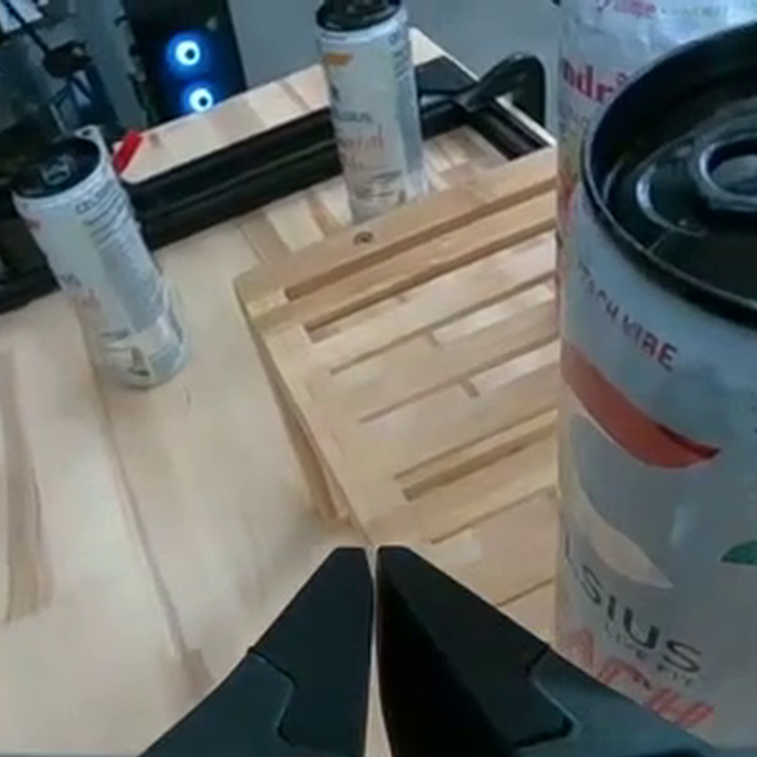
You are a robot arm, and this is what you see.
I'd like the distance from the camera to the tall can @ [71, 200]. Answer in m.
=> 0.439
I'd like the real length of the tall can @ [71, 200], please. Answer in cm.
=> 15.8
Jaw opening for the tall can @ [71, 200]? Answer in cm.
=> 5.5
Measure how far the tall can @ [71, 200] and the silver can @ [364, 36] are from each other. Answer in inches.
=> 7.8
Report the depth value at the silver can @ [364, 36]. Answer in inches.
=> 18.9
